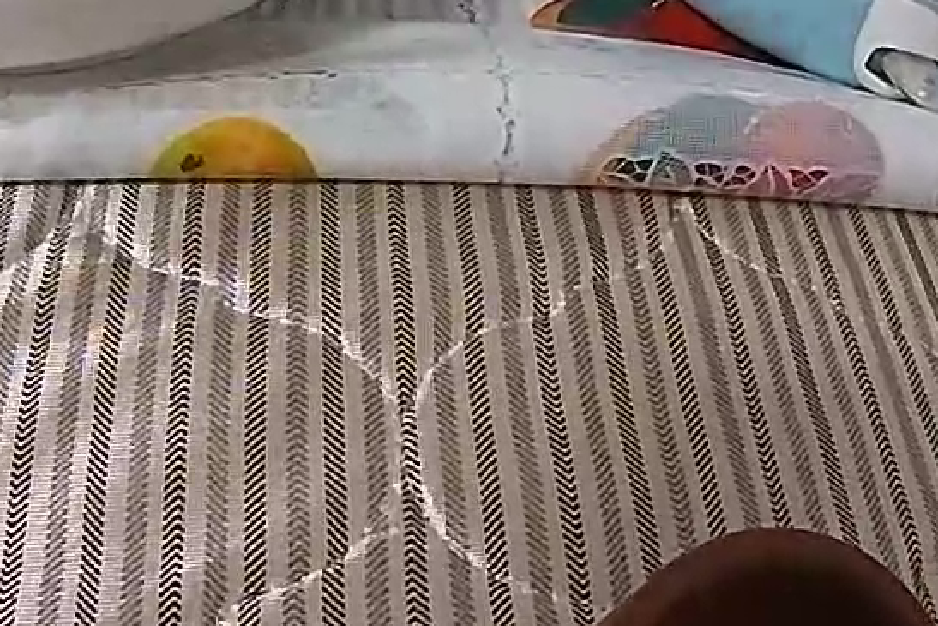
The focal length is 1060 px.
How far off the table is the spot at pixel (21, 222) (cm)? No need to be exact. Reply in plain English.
Relative to the table, the height of the spot at pixel (21, 222) is 0 centimeters.

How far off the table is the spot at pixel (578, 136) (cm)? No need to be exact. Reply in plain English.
The spot at pixel (578, 136) is 2 centimeters above the table.

